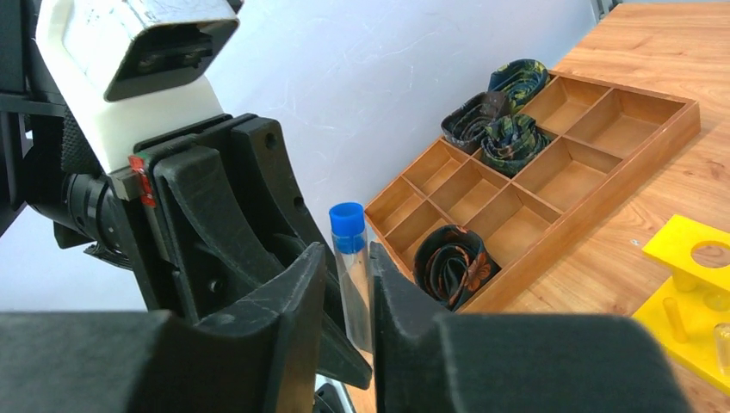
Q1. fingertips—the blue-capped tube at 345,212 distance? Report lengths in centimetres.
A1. 2.2

